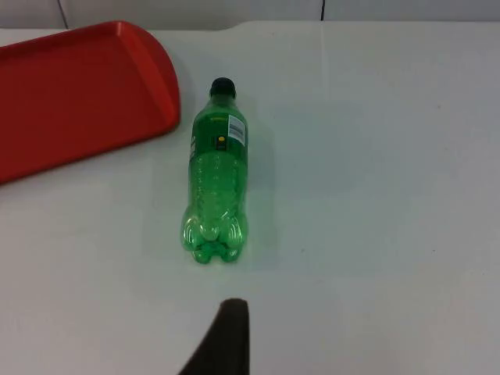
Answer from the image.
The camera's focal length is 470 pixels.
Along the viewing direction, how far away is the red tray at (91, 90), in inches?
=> about 24.5in
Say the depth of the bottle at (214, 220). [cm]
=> about 42.6cm
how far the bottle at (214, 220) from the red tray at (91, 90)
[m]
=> about 0.308m
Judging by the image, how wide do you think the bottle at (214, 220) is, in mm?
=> about 58mm
